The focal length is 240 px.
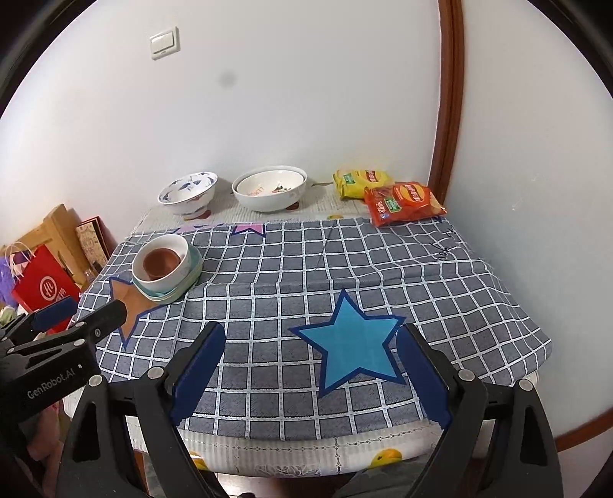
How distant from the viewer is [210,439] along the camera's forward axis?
0.22m

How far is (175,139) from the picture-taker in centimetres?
55.9

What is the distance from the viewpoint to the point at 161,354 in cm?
29.9

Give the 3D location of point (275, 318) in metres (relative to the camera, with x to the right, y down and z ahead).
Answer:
(-0.056, 0.090, 0.361)

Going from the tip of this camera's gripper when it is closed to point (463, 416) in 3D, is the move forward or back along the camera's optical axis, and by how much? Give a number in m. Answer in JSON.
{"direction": "back", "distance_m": 0.077}

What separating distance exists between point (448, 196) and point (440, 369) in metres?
0.78

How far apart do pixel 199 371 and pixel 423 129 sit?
0.81m

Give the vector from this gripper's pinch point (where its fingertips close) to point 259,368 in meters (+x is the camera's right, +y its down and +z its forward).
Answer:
(-0.072, 0.111, 0.167)

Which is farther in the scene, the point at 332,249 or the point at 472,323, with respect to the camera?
the point at 332,249

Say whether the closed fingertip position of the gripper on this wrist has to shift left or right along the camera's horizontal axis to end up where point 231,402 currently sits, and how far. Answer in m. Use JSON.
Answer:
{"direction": "left", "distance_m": 0.106}

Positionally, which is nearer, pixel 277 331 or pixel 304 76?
pixel 277 331

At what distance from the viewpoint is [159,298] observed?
13.87 inches

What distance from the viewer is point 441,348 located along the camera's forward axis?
299 millimetres

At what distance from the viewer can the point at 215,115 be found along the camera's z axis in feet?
1.76

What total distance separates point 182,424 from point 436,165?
0.91 meters

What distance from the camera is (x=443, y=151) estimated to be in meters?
0.61

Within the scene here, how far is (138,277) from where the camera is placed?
34.3 cm

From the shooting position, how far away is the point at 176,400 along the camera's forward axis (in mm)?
63

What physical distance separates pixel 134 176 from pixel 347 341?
818 mm

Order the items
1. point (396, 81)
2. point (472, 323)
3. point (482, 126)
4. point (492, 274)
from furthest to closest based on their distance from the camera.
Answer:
point (396, 81), point (482, 126), point (492, 274), point (472, 323)

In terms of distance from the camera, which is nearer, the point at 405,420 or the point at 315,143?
the point at 405,420

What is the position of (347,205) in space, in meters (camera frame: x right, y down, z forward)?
(0.094, -0.147, 0.603)

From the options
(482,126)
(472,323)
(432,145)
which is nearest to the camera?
(472,323)

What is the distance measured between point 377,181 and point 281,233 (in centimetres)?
31.0

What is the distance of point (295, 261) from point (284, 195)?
0.565 ft

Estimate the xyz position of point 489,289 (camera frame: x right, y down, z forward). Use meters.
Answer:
(0.346, 0.054, 0.361)

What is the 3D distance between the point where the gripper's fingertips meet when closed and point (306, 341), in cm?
21.5
